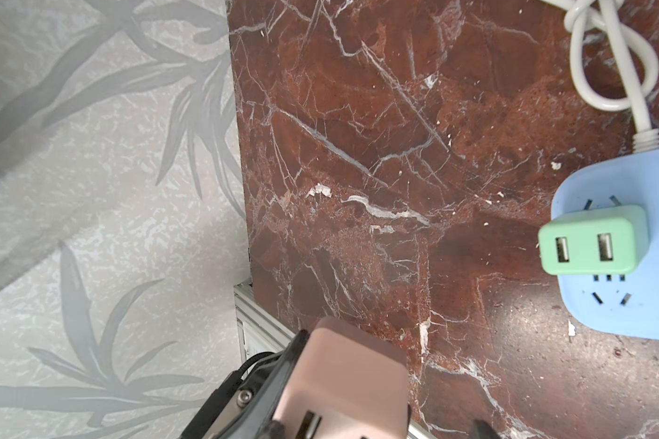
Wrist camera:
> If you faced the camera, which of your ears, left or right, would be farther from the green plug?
right
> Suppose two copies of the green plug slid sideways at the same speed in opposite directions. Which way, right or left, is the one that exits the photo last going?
left
